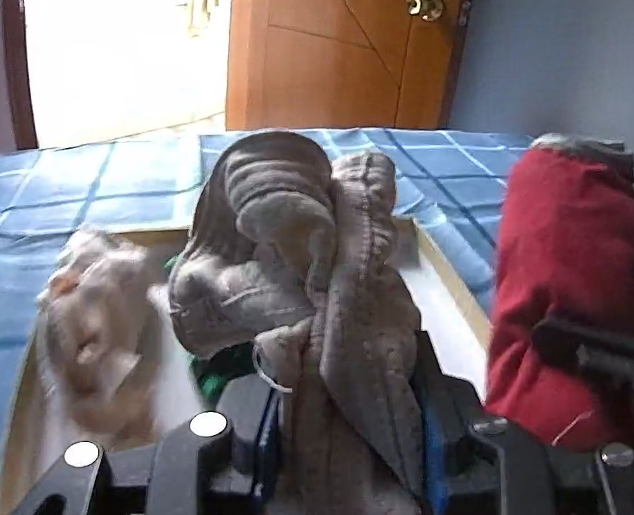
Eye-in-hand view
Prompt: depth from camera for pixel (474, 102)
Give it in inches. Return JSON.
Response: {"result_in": 33.5}

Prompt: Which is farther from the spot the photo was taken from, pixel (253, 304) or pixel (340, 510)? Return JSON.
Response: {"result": "pixel (253, 304)"}

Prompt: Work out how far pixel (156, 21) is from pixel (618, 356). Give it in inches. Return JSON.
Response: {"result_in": 114.5}

